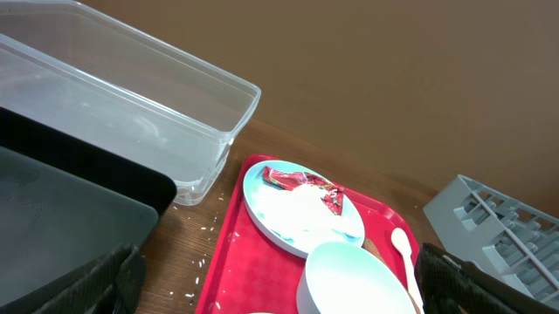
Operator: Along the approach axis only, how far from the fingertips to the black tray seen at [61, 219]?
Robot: 0.129 m.
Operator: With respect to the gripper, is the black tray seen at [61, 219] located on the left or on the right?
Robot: Left.
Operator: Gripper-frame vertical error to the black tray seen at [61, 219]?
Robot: Down by 0.087 m.
